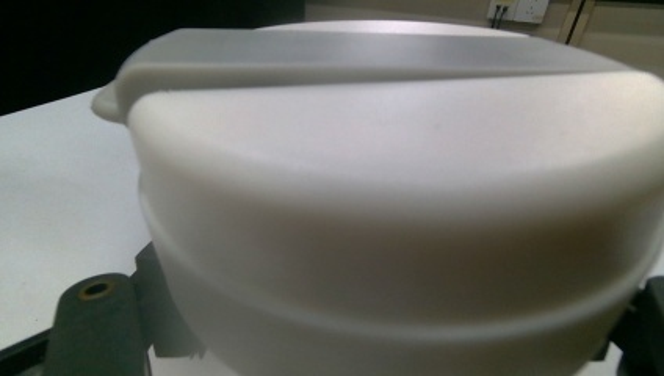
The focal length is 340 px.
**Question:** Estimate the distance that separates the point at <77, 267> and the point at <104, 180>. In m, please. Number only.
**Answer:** 0.091

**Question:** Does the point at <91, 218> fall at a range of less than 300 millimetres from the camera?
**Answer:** Yes

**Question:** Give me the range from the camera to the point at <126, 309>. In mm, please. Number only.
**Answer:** 60

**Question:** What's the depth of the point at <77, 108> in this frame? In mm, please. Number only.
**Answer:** 373

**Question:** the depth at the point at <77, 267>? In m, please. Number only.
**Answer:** 0.191

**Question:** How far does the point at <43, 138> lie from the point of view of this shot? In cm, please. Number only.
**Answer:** 31.8

